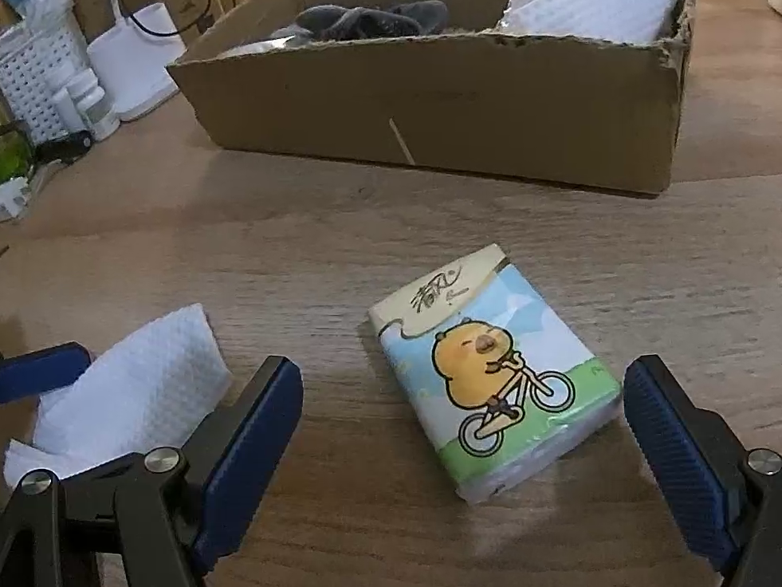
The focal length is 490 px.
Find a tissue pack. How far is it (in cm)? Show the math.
Pixel: (502, 387)
Edges: (415, 410), (567, 327)
Span in the image = √((567 - 415)² + (410 - 327)²) = 173 px
Physical span ≈ 4.4 cm
Depth = focal length · physical span / span in the image = 490 · 4.4 / 173 = 12.5 cm
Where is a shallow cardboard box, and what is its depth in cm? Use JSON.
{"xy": [564, 109], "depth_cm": 16.1}
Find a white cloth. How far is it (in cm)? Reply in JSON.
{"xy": [152, 387], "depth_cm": 14.8}
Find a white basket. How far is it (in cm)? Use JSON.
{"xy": [60, 41], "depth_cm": 32.3}
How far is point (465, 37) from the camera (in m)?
0.148
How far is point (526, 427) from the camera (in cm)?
10.5
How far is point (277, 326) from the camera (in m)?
0.173
